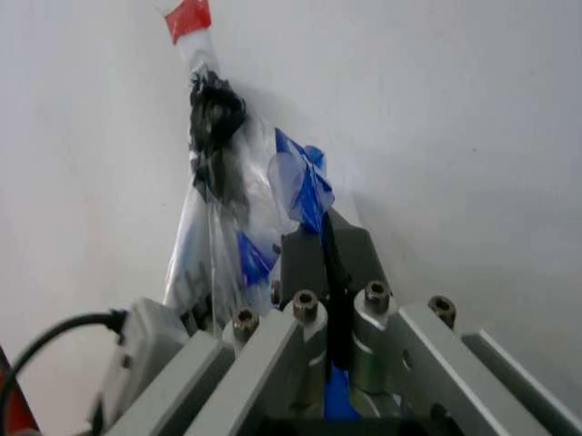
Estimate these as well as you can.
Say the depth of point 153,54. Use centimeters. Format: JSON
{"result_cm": 36.0}
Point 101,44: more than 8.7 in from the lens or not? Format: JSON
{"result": true}
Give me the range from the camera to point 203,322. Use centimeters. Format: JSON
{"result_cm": 35.0}
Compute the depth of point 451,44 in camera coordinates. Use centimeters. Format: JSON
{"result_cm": 24.8}
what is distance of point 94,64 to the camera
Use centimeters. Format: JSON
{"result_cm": 39.9}
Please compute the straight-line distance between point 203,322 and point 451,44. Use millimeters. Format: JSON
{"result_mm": 331}
